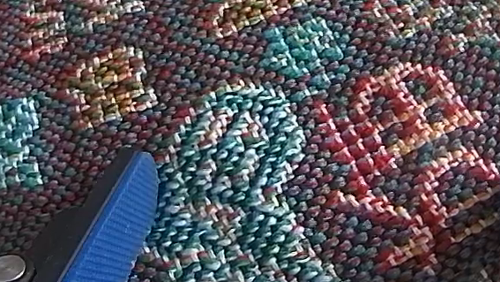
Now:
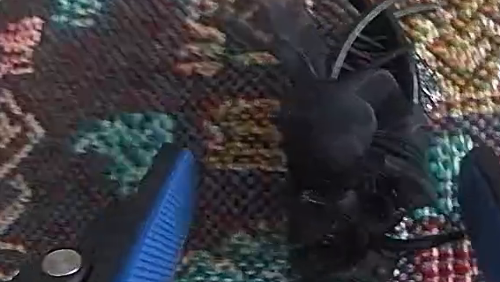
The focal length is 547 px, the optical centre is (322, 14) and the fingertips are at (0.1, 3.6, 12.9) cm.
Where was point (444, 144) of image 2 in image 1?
[299, 30]
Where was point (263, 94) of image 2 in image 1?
[114, 46]
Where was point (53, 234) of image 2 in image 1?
out of view
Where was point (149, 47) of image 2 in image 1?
out of view
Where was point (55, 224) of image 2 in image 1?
out of view
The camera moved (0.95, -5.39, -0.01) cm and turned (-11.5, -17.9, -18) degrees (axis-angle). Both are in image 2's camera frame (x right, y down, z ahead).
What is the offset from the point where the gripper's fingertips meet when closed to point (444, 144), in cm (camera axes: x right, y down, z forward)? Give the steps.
In image 1: (299, 30)
Lens distortion: small
Corrected for the turn = (299, 30) rotated by (11.5, 17.9, 18) degrees = (486, -62)
Shift in y = -62 − 144 = -206 px
Pixels from centre = -62 − 14 = -76 px
Depth = (focal length × move down − pixels from centre × move ahead) ÷ shift = (547 × (-5.39) − (-76) × (-0.01)) ÷ (-206) = (-2948.33 − 0.76) ÷ (-206) = -2949.09 ÷ (-206) = 14.3 cm
Right of the camera ≈ 3.3 cm
Down from the camera ≈ 3.5 cm
From the fingertips = (right, down, depth) − fingertips = (3.3, 3.5, 14.3) − (0.1, 3.6, 12.9) = (3.2, -0.1, 1.4) cm
If I closed now, would that point be between the fingertips? maybe
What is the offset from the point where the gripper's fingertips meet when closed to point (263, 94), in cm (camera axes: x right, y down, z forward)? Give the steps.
In image 1: (114, 46)
Lens distortion: noticeable, but triangulation still works here
Corrected for the turn = (114, 46) rotated by (11.5, 17.9, 18) degrees = (307, -99)
Shift in y = -99 − 94 = -193 px
Pixels from centre = -99 − 14 = -113 px
Depth = (focal length × move down − pixels from centre × move ahead) ÷ shift = (547 × (-5.39) − (-113) × (-0.01)) ÷ (-193) = (-2948.33 − 1.13) ÷ (-193) = -2949.46 ÷ (-193) = 15.3 cm
Right of the camera = (x − centre x) × depth ÷ focal length = (263 − 322) × 15.3 ÷ 547 = -1.7 cm
Down from the camera = (y − centre y) × depth ÷ focal length = (94 − 14) × 15.3 ÷ 547 = 2.2 cm
From the fingertips = (right, down, depth) − fingertips = (-1.7, 2.2, 15.3) − (0.1, 3.6, 12.9) = (-1.8, -1.4, 2.4) cm
If I closed now, would that point be between the fingertips? no
